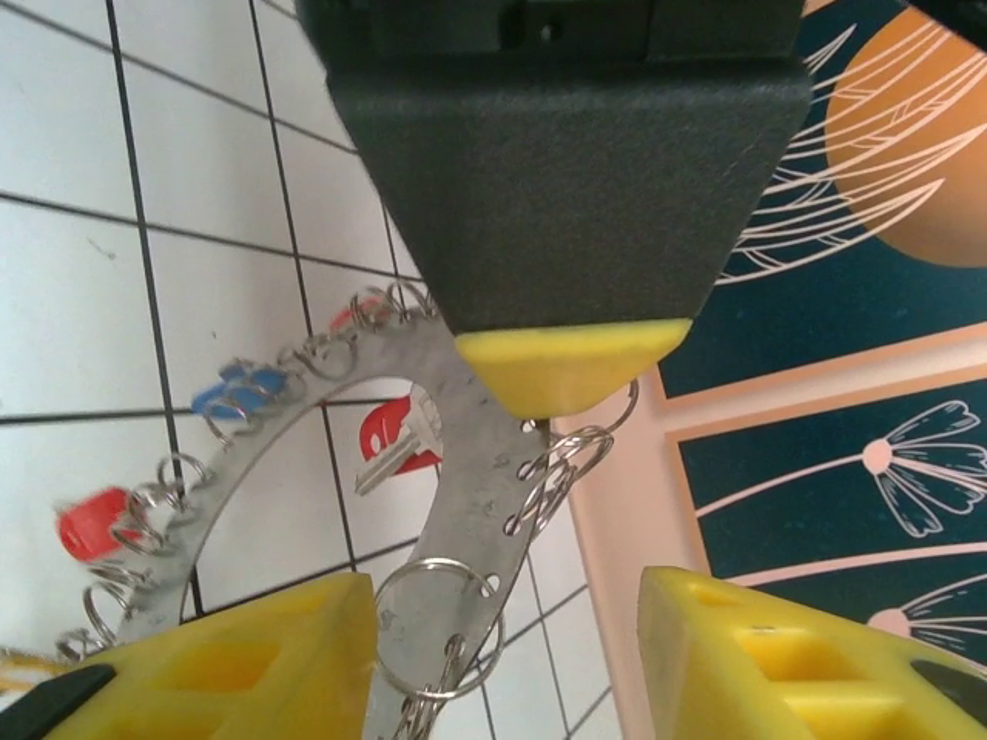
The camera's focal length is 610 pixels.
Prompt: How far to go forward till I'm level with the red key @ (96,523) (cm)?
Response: Estimated 12.2 cm.

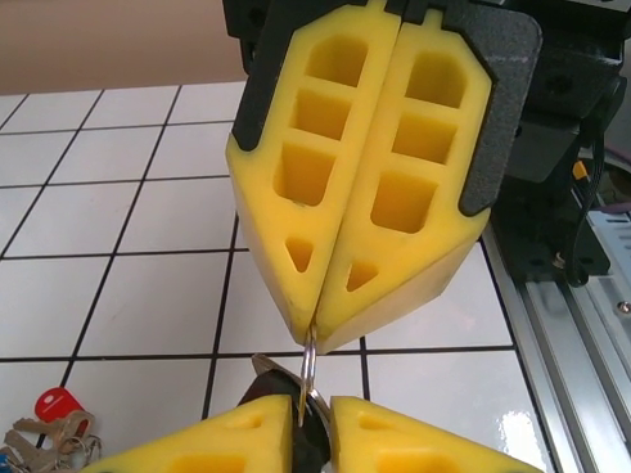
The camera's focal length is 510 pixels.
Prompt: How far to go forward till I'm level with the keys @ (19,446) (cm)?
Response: Estimated 14.5 cm.

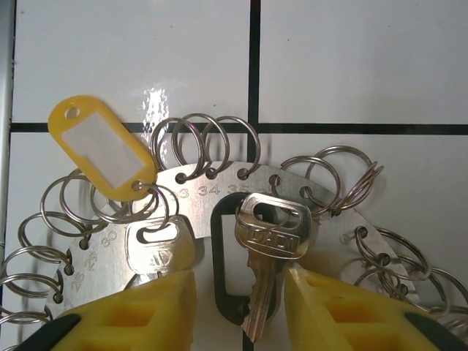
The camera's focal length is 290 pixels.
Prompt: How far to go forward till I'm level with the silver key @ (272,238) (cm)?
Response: Estimated 1.3 cm.

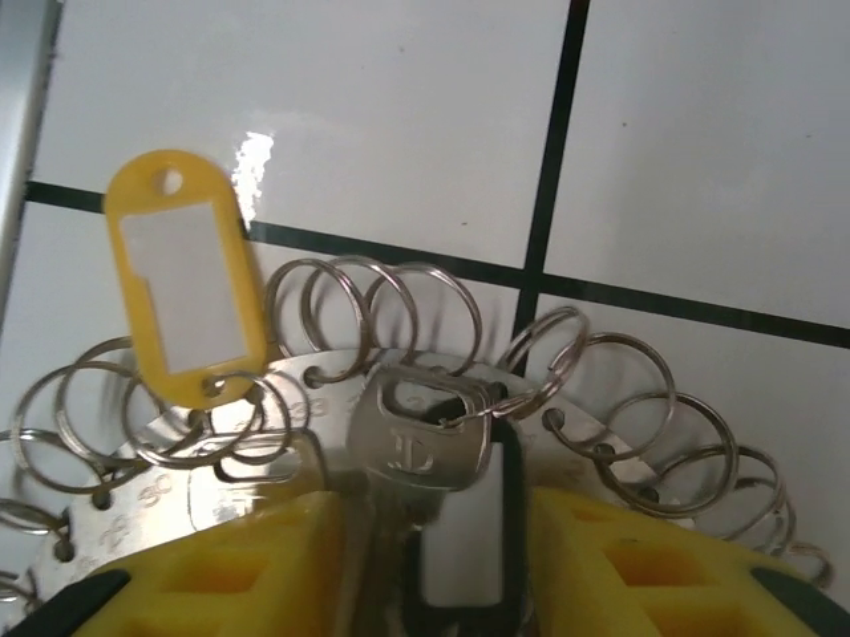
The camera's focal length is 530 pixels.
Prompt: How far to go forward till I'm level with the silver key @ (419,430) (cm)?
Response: Estimated 0.8 cm.

